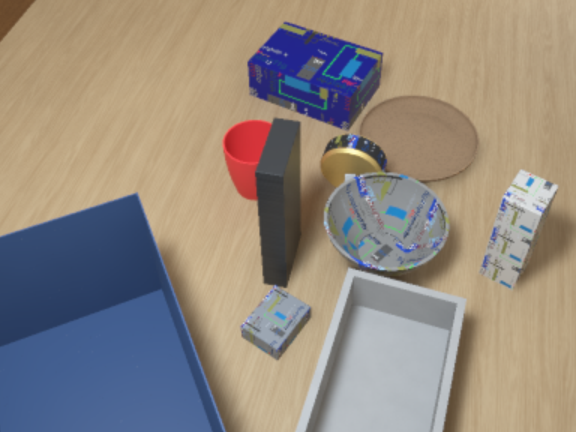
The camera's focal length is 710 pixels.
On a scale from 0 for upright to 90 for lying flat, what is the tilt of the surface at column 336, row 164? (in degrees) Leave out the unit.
0
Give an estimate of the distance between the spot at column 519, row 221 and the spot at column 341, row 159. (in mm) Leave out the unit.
242
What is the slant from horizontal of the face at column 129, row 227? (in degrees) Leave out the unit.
90
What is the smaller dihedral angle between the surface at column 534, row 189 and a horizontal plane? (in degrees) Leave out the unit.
0
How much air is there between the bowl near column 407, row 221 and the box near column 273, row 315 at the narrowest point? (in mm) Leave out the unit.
67
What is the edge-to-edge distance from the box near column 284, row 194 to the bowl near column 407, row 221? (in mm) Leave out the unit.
31
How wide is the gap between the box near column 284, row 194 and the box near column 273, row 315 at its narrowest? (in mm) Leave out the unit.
14
